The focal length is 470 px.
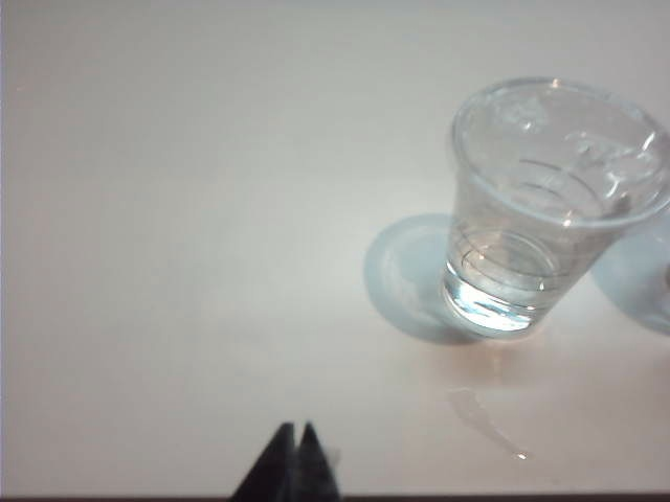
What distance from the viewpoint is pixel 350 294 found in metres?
0.31

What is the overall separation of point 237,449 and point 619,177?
22.3 cm

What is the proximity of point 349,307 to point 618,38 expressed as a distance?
42.1cm

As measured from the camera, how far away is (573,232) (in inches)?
7.47

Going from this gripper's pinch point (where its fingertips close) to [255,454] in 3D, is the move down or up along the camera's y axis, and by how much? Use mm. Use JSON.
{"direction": "down", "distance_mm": 68}

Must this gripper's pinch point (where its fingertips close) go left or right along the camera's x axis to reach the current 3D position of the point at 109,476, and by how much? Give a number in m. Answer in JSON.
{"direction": "left", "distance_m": 0.110}

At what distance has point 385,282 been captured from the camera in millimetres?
310

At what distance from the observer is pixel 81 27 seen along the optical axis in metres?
0.51

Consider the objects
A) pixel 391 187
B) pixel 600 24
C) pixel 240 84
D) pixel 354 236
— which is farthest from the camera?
pixel 600 24

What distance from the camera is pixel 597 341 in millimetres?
285

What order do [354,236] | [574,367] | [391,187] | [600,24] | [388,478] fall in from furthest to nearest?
[600,24] → [391,187] → [354,236] → [574,367] → [388,478]

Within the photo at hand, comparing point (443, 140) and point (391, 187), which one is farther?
point (443, 140)

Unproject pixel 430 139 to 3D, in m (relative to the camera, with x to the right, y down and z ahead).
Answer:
(0.072, -0.094, 0.396)

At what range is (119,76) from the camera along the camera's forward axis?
451 mm

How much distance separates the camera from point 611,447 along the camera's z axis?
0.25 metres

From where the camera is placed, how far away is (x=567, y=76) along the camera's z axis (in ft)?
1.47

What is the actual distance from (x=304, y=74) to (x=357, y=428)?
1.086 ft

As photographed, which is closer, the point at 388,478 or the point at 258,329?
the point at 388,478

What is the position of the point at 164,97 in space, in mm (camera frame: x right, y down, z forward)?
(-161, -139, 431)

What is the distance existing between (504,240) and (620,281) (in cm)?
14.7

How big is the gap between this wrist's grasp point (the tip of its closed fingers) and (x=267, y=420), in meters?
0.18

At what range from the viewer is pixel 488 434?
0.25 m

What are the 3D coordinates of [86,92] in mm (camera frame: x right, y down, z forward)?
(-235, -146, 437)

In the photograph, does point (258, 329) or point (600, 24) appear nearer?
point (258, 329)

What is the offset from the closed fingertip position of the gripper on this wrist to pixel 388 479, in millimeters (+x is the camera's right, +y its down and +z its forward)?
(32, 77, 147)

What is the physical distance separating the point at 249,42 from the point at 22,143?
0.23 metres

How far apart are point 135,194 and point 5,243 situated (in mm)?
91
